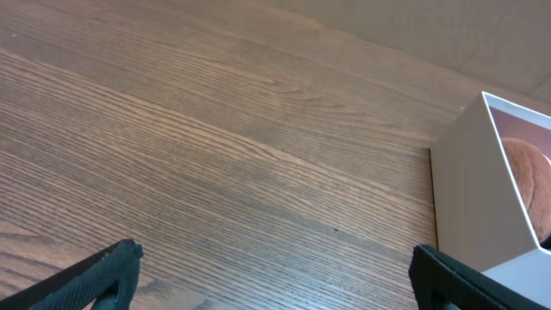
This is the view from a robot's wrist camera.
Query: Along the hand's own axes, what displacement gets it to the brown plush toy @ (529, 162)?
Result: Right 21.9 centimetres; down 3.8 centimetres; forward 14.3 centimetres.
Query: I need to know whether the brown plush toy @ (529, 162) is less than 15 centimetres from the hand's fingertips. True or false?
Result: False.
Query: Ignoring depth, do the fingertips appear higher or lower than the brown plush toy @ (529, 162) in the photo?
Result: Lower.
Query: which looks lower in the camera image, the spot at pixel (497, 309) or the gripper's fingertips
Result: The spot at pixel (497, 309).
